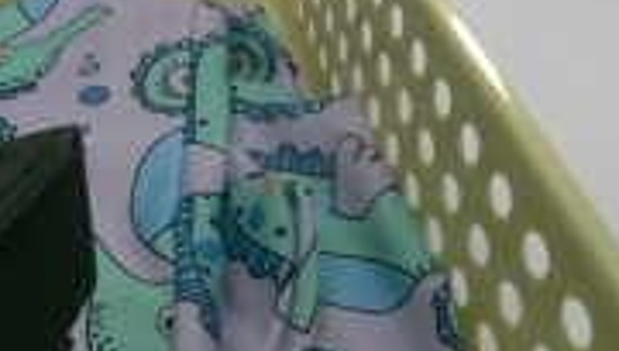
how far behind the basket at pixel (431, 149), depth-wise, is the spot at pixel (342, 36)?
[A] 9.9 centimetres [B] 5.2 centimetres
[B]

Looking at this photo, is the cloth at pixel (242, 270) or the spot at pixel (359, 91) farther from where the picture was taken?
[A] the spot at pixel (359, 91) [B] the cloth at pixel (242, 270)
[A]

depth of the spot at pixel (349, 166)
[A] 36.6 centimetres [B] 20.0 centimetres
[B]

